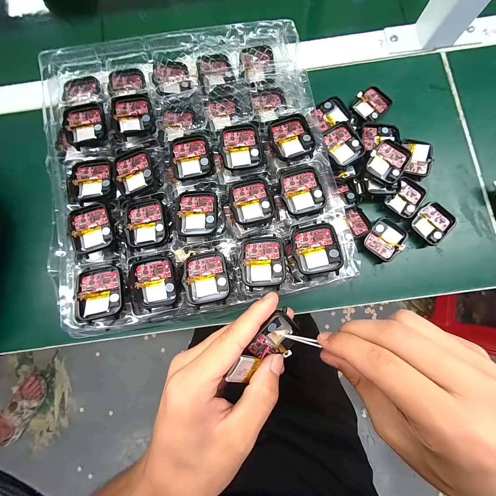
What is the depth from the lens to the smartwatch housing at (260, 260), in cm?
18.7
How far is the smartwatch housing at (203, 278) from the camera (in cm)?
18.6
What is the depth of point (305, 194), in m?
0.199
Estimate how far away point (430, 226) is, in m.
0.235
